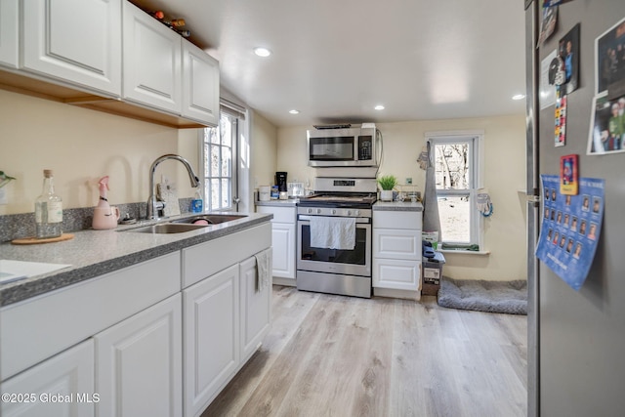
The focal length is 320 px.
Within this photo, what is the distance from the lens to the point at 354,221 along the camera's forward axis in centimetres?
322

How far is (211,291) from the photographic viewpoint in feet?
5.07

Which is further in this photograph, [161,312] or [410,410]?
[410,410]

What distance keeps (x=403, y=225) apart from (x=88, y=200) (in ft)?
8.37

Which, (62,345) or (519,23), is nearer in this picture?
(62,345)

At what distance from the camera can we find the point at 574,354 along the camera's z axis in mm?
737

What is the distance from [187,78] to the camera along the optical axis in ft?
6.15

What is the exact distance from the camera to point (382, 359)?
2.11 metres

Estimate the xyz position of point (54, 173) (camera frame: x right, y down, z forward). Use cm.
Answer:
(-117, -16, 144)

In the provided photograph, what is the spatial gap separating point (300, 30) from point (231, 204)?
1.91m

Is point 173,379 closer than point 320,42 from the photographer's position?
Yes

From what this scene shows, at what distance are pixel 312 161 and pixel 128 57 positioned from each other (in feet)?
7.83

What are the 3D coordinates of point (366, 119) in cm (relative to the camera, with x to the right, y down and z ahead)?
(63, -103, 369)

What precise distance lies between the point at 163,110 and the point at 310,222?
6.33 ft

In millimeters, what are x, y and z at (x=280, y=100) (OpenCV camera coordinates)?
(-310, -1058, 3102)

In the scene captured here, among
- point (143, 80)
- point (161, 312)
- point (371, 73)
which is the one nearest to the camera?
point (161, 312)

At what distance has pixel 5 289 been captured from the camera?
0.70 meters

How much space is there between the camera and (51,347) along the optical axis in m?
0.81

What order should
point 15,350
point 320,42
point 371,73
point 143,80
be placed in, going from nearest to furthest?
1. point 15,350
2. point 143,80
3. point 320,42
4. point 371,73

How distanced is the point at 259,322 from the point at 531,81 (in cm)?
189

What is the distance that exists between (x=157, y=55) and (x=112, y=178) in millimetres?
705

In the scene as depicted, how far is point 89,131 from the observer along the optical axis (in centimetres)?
160

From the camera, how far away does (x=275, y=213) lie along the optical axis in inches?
138
